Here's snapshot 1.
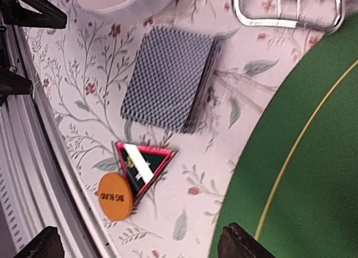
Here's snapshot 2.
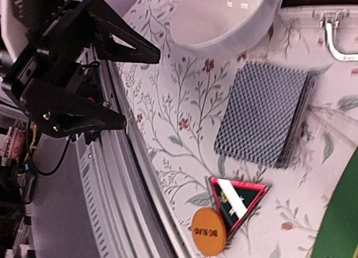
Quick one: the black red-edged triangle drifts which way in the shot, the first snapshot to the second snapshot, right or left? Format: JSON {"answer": "right"}
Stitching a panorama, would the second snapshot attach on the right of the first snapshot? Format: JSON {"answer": "no"}
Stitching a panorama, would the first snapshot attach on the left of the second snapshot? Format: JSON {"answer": "no"}
